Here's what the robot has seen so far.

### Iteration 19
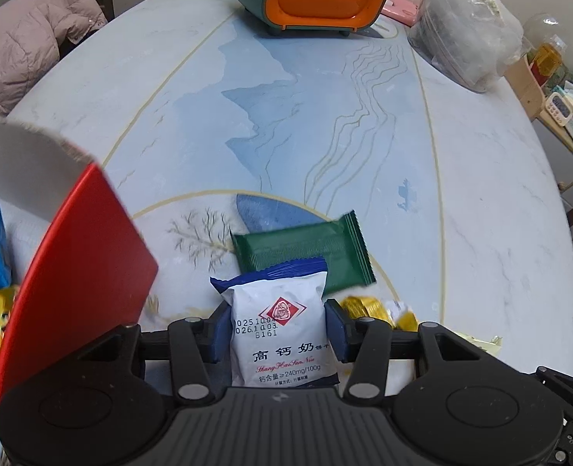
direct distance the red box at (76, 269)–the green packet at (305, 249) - 13.4 cm
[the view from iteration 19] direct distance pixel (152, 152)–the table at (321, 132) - 14.5 cm
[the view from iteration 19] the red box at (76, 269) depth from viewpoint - 8.0 cm

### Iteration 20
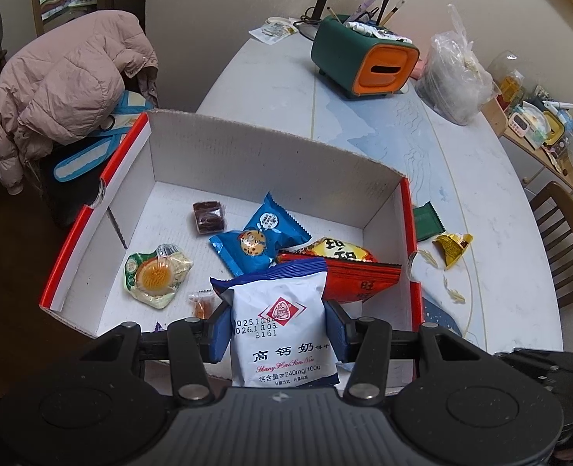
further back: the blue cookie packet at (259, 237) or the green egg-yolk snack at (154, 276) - the blue cookie packet
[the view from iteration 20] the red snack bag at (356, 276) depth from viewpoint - 24.3 cm
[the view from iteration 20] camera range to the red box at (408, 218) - 25.3 cm
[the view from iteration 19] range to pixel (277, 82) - 26.9 cm
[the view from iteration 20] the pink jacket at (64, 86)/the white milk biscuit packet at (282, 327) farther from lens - the pink jacket
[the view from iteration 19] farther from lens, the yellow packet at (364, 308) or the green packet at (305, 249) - the green packet
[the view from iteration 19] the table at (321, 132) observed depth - 24.8 cm
